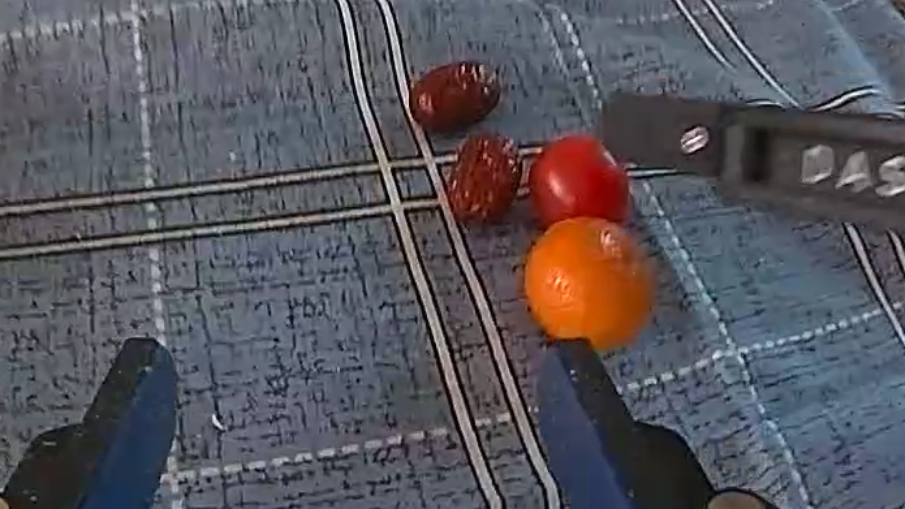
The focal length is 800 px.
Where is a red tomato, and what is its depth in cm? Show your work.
Position in the image: (574, 177)
Endpoints: (528, 181), (626, 176)
Size in pixels = √((626 - 528)² + (181 - 176)²) = 98 px
Physical size ≈ 2.9 cm
Distance = focal length × physical size / size in pixels = 800 × 2.9 / 98 = 23.7 cm
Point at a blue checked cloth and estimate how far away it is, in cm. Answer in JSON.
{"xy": [104, 54], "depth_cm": 25.9}
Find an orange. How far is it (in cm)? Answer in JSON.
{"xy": [590, 277], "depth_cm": 19.3}
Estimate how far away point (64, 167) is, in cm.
23.6
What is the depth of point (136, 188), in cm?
23.4
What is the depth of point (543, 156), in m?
0.230
